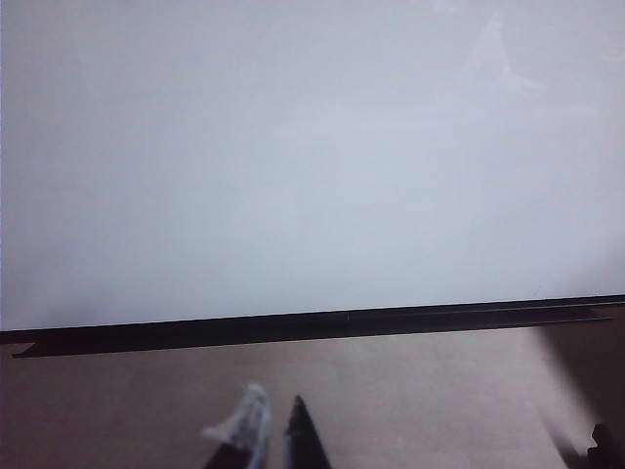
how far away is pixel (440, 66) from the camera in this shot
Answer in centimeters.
It's roughly 36.5cm from the lens.
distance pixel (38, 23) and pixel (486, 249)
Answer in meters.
My estimate is 0.440m.
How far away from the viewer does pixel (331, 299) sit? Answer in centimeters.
Looks like 47.5cm.
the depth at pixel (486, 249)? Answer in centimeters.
It's 45.2cm away.
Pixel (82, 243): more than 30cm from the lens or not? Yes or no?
Yes
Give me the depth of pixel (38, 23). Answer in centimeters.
Approximately 34.2cm.
